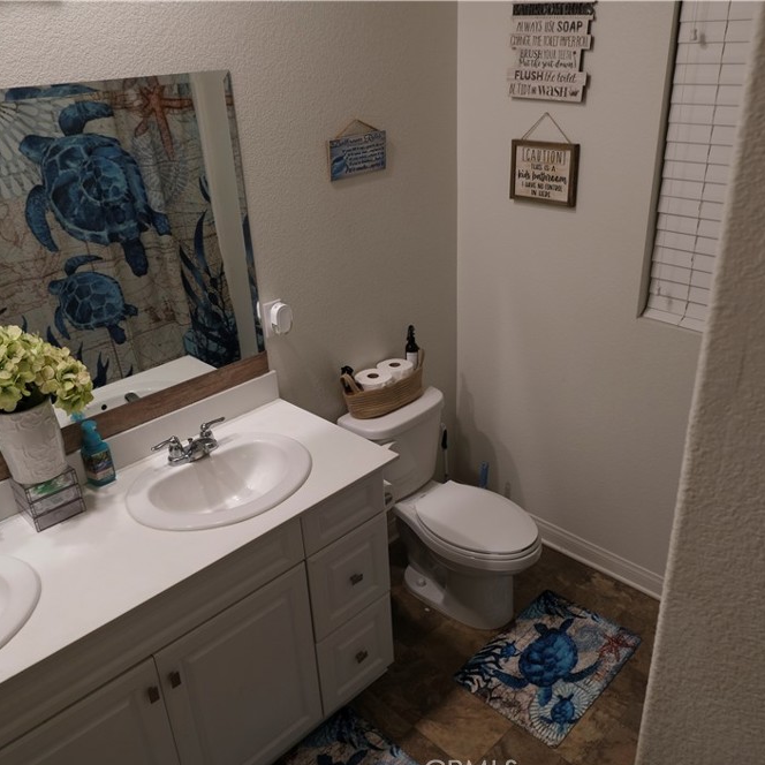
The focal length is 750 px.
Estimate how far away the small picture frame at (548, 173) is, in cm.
257.1
